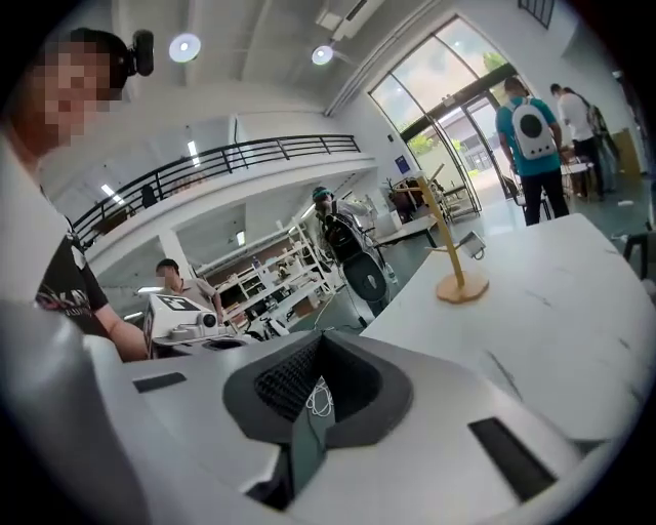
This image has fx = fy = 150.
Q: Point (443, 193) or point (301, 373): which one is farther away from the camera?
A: Point (443, 193) is more distant.
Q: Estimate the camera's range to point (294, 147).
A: Depth: 324cm.
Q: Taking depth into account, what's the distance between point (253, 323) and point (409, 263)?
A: Approximately 282cm.
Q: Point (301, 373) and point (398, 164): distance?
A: About 489cm apart.
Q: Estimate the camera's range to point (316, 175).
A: 321cm.
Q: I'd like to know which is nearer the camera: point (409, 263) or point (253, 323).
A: Point (253, 323) is nearer.
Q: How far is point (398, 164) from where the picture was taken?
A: It's 367cm away.
